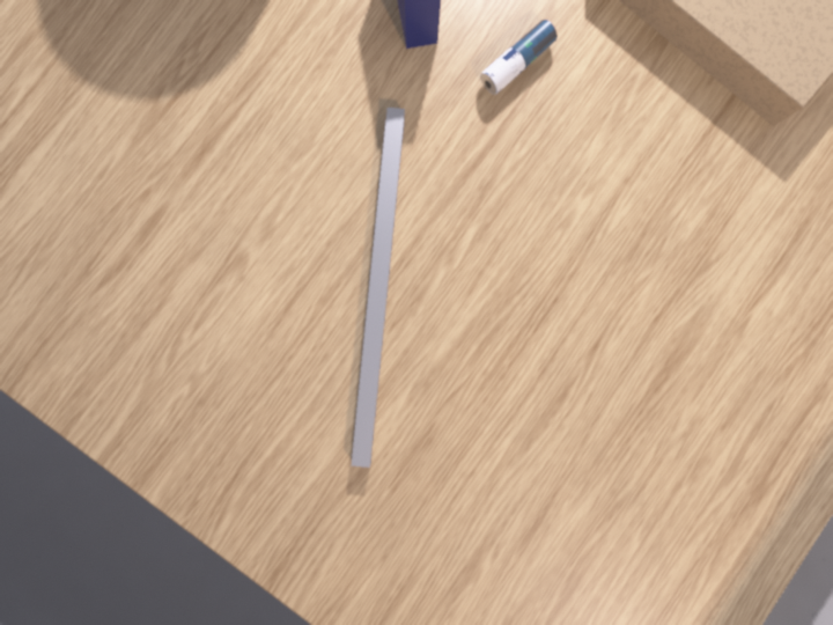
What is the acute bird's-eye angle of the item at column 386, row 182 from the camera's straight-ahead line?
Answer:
3 deg
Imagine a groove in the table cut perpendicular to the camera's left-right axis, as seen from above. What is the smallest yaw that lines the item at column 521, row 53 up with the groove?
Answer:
45 deg
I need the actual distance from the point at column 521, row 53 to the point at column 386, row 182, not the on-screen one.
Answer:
0.154 m
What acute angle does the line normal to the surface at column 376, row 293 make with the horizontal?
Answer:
90 deg
